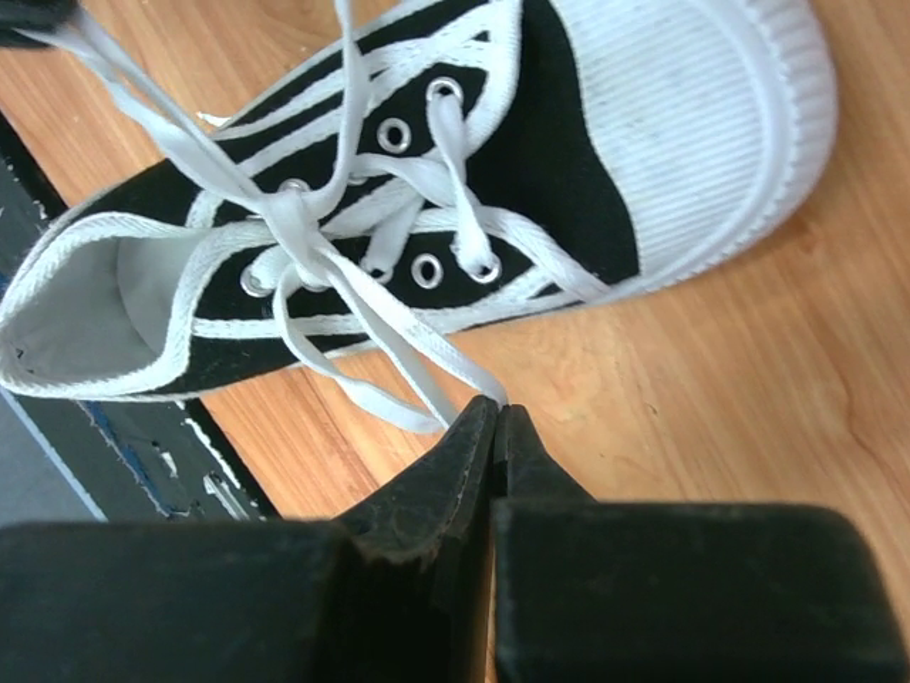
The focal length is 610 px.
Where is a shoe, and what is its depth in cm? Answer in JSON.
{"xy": [522, 155], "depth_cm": 14.6}
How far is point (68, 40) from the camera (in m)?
0.146
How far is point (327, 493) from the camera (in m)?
0.278
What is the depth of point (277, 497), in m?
0.293
